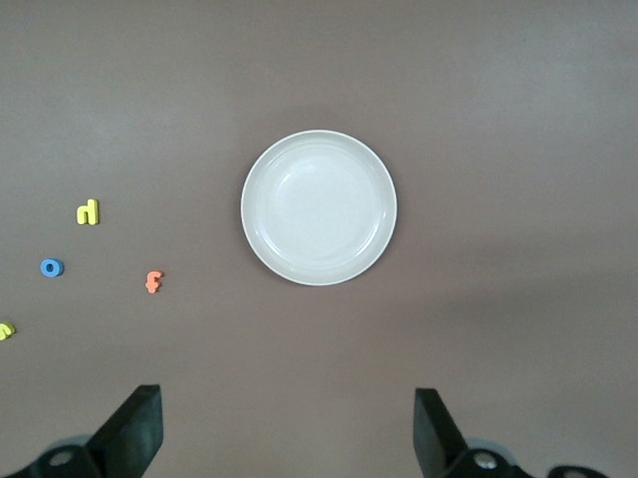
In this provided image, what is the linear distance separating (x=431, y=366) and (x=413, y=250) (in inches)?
6.74

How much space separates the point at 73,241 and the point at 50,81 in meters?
0.207

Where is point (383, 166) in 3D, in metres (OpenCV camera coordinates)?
(0.081, -0.091, 0.543)

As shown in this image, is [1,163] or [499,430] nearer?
[1,163]

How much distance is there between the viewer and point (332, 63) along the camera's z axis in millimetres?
546

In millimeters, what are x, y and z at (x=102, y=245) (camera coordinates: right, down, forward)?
(-292, 9, 576)

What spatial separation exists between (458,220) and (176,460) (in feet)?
1.751

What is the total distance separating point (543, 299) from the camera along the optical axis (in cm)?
59.5

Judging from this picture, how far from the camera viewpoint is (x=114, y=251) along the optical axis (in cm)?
57.8

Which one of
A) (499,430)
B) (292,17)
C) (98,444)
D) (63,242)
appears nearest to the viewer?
(98,444)

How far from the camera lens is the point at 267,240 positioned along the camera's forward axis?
0.570 metres

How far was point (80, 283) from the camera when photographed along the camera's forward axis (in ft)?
1.915

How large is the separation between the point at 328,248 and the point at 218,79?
0.858ft

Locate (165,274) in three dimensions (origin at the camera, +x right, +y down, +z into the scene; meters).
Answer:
(-0.208, 0.048, 0.583)

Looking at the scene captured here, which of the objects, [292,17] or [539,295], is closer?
[292,17]

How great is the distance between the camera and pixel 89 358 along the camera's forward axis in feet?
1.971

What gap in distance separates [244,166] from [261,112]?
7.3 centimetres

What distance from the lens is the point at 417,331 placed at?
0.600 m

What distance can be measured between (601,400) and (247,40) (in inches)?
27.75

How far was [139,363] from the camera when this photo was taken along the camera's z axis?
0.603 meters

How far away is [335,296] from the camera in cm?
59.1

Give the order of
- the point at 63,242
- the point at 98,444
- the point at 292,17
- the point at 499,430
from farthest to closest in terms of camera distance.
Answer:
the point at 499,430
the point at 63,242
the point at 292,17
the point at 98,444
